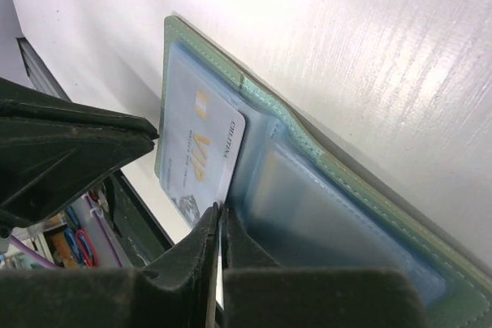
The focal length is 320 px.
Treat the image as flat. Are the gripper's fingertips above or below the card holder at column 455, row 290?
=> The gripper's fingertips appear above the card holder at column 455, row 290 in the image.
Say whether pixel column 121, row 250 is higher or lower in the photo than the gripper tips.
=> Pixel column 121, row 250 is lower in the photo.
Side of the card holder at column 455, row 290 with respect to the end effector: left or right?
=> Going by the photo, right.
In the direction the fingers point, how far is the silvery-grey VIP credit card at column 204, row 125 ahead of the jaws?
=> 1.0in forward.
